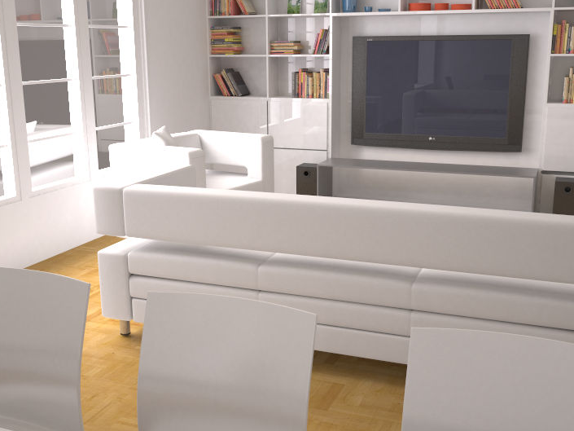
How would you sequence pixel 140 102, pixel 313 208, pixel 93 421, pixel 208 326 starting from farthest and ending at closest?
pixel 140 102 > pixel 313 208 > pixel 93 421 > pixel 208 326

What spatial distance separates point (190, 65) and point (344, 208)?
4.39 meters

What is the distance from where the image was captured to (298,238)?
132 inches

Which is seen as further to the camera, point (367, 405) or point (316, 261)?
point (316, 261)

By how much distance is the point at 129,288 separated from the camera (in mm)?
3794

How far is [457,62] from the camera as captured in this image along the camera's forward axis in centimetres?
682

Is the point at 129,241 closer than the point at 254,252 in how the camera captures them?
No

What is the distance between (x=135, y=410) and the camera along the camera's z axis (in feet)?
10.4

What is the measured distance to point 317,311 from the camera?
11.2 feet

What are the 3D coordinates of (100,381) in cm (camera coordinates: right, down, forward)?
(-89, 79, 343)

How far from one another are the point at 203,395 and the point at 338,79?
5.78m

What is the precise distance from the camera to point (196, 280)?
363cm

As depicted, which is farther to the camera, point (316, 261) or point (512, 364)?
point (316, 261)

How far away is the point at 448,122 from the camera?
697cm

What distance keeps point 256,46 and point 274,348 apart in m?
6.20

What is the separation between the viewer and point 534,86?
669 centimetres

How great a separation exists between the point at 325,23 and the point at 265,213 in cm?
436

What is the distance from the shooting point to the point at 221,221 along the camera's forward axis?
3491mm

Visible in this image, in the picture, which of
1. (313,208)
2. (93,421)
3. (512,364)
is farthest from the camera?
(313,208)

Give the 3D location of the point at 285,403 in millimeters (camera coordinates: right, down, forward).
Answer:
(-4, 458, 1752)

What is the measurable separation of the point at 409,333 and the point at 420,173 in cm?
418

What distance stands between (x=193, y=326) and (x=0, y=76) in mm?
3670

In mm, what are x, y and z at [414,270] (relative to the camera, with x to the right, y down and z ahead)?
(598, 259, 3381)
